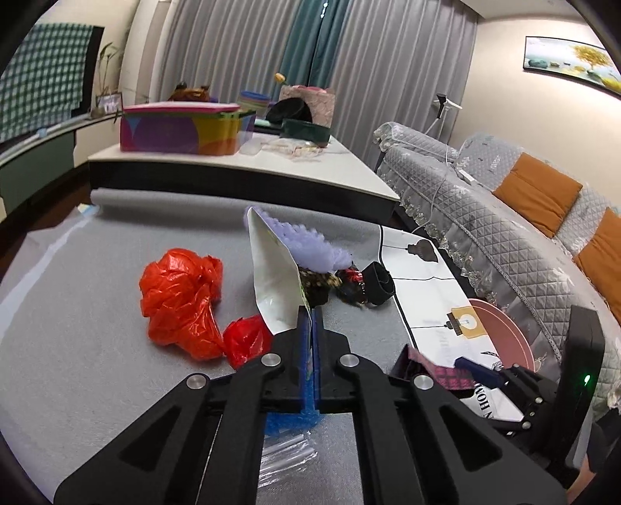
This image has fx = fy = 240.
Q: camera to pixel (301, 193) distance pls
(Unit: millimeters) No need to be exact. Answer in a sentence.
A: Along the camera's viewing axis, pixel (301, 193) is 361 mm out.
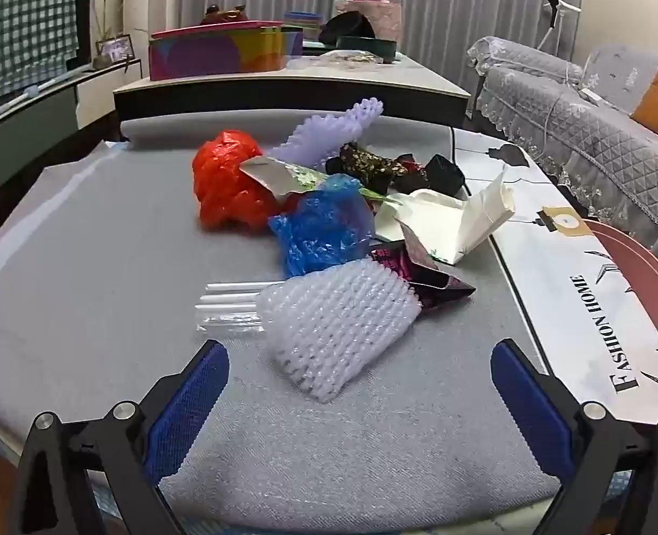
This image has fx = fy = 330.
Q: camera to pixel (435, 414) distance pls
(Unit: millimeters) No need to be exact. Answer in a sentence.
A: Along the camera's viewing axis, pixel (435, 414) is 158 mm out.
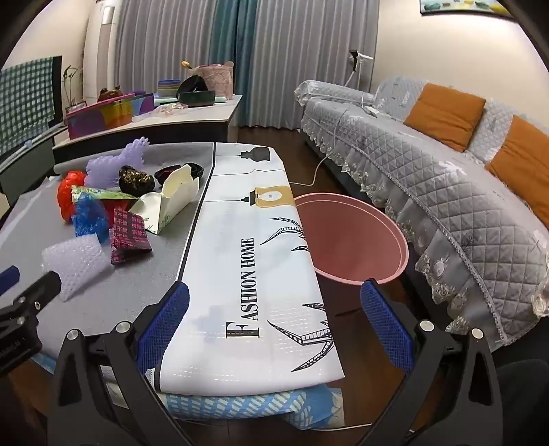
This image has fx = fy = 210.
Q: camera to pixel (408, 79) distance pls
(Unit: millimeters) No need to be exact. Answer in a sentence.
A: Along the camera's viewing axis, pixel (408, 79) is 1119 mm out.
